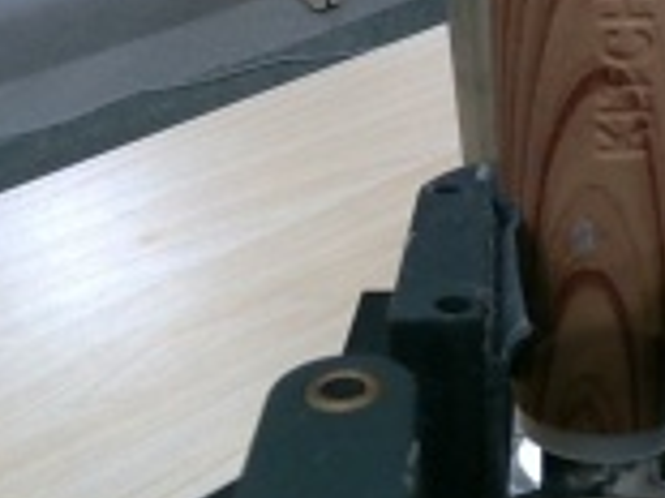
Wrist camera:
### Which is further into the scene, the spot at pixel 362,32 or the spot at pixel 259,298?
The spot at pixel 362,32

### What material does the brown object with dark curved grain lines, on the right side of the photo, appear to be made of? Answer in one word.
Wood

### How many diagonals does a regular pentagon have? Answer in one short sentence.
A regular pentagon has five diagonals.

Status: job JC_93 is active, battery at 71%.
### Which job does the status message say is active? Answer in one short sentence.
The active job is JC_93.

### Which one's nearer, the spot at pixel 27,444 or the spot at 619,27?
The spot at 619,27

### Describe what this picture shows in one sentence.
A dark gripper is next to a brown, wood-grained object with raised lettering, above a pale tabletop.

